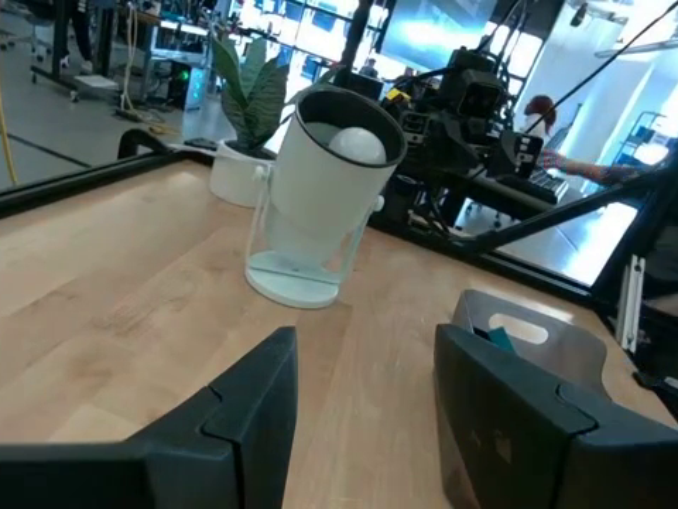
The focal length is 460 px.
Taking depth into account, pixel (399, 256) and pixel (581, 226) are 0.37 m apart.
From the viewpoint of this photo, pixel (581, 226) is 0.82 m away.
The estimated depth of pixel (206, 149) from the camera is 0.77 m.
From the lens, pixel (391, 140) is about 0.43 m away.
Pixel (329, 372) has a depth from the camera of 0.38 m.
Relative to the camera, pixel (592, 127) sits at a depth of 4.41 m.
Out of pixel (399, 256) and pixel (79, 342), the one further from the camera is pixel (399, 256).
